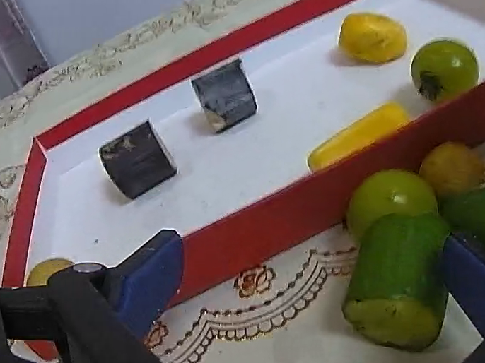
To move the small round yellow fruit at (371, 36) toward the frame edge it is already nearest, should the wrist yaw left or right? left
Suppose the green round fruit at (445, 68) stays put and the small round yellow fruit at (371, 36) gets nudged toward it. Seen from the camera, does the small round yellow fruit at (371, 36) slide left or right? right
